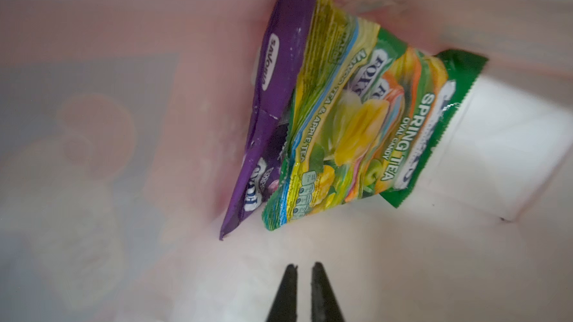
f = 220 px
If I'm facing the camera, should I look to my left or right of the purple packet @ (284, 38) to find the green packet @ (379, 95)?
left
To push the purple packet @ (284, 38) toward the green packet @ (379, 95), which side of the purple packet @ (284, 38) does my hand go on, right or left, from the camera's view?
left
